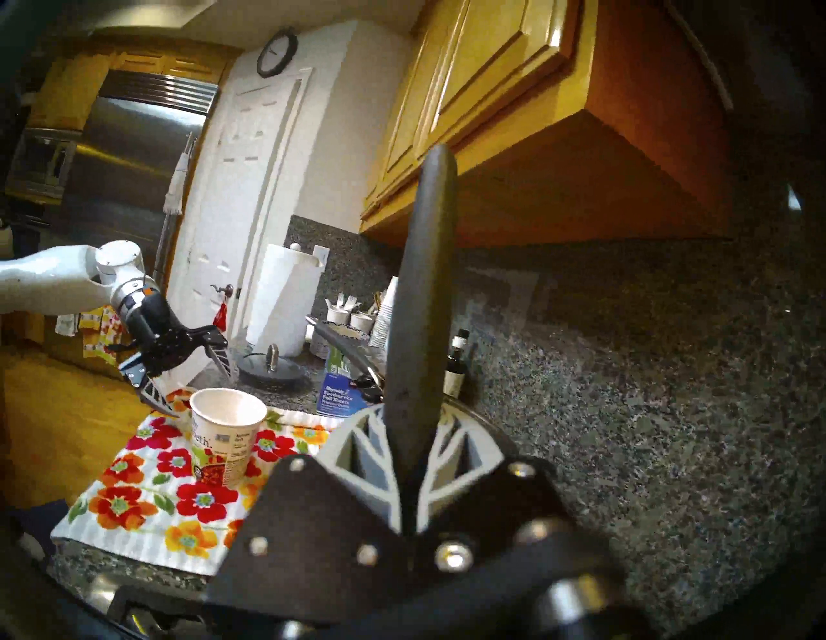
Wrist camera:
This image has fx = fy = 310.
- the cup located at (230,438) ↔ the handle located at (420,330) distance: 33.3 centimeters
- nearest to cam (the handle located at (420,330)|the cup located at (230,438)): The handle
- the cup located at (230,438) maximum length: 11.6 centimeters
